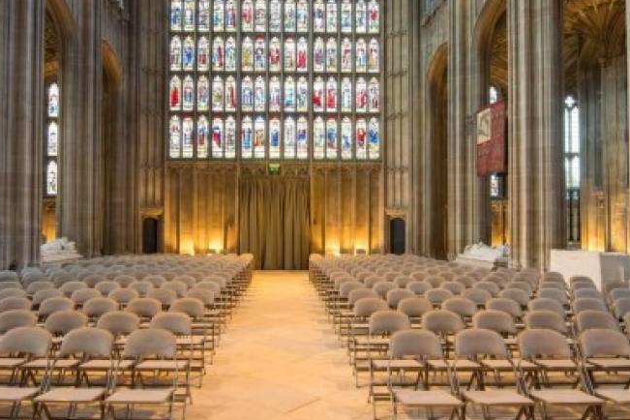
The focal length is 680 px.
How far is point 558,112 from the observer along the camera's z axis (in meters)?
19.2

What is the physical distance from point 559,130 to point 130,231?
20.7m

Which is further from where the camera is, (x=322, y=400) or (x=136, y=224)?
(x=136, y=224)

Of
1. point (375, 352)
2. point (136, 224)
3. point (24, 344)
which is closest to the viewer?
point (24, 344)

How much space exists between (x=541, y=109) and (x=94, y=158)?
1621 cm

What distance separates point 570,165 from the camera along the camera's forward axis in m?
43.6

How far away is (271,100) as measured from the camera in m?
36.7

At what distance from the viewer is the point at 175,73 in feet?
119

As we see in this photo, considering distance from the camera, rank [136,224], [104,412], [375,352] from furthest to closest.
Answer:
1. [136,224]
2. [375,352]
3. [104,412]

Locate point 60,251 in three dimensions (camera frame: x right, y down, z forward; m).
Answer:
(-8.50, 1.37, 22.45)

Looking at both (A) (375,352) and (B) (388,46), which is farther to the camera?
(B) (388,46)

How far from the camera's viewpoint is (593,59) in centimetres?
3688

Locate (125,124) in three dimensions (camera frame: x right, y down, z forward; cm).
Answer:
(-941, -424, 3317)

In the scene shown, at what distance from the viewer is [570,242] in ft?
141

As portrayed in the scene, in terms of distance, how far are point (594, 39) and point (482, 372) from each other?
31.6 m

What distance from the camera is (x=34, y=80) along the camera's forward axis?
18.7 m

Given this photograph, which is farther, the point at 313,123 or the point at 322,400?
the point at 313,123

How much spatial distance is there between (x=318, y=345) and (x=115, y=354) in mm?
4440

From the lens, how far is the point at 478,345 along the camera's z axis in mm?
7061

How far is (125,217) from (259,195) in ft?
25.0

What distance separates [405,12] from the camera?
36.0 m

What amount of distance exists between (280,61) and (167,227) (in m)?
10.8

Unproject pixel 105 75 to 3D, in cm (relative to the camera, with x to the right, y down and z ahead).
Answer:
(-1021, -654, 3248)
